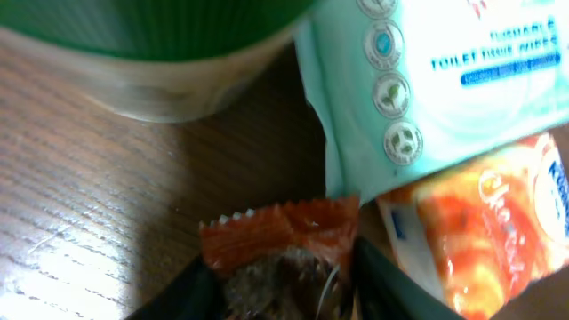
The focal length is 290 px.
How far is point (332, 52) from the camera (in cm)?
8.7
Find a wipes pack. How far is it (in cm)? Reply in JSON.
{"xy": [436, 75], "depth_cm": 9.3}
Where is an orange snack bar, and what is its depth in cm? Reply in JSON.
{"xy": [476, 220], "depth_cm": 9.7}
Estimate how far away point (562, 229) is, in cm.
10.8
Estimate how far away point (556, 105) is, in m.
0.108
